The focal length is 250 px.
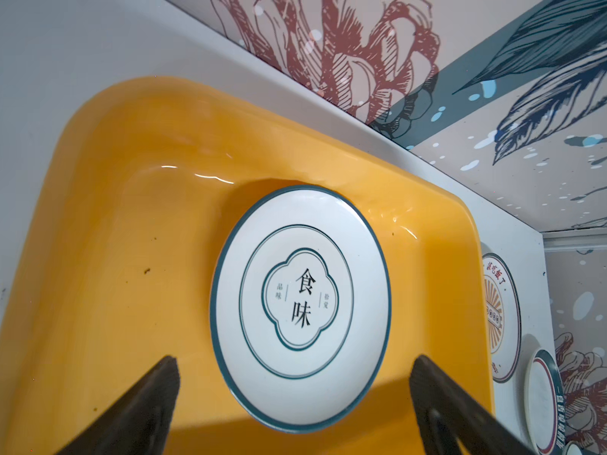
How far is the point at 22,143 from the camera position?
13.8 centimetres

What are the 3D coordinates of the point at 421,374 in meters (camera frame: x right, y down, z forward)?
(0.040, 0.047, 0.091)

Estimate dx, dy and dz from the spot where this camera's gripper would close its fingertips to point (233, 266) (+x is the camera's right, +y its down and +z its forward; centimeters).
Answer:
(-4.6, -2.3, 8.5)

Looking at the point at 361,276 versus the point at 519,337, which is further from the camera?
the point at 519,337

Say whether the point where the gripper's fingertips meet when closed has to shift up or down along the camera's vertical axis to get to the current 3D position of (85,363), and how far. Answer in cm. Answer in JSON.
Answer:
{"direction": "down", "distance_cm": 2.3}

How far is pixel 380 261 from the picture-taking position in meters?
0.26

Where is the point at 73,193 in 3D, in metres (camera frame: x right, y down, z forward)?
(-0.093, -0.013, 0.100)

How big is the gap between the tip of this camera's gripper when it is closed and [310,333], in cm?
12.5

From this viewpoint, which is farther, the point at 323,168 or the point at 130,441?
the point at 323,168

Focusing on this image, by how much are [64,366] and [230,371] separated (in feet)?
0.29

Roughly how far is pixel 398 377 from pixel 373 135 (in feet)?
0.85

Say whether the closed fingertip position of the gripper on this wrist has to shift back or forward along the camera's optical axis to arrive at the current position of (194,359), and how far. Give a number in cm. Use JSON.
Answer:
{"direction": "forward", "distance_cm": 7.8}

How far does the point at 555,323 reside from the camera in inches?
25.62

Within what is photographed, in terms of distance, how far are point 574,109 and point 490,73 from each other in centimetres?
12.8

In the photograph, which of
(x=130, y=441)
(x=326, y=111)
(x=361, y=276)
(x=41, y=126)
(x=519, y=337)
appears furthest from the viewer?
(x=519, y=337)

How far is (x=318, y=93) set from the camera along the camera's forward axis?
11.64 inches

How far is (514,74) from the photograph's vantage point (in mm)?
264

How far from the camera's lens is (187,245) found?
17.9 centimetres

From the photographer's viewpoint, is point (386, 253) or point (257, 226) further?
point (386, 253)

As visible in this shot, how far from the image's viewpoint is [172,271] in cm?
17.2

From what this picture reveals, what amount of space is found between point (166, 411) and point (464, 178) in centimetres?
50.7

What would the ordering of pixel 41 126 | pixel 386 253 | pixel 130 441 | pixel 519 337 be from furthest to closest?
pixel 519 337, pixel 386 253, pixel 41 126, pixel 130 441

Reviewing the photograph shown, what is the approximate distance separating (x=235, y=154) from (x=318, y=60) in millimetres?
151

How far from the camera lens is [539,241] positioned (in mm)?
627

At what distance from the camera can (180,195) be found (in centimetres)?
17.9

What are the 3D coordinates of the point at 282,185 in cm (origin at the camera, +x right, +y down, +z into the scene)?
(-1.8, -3.3, 21.6)

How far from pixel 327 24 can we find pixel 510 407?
23.20 inches
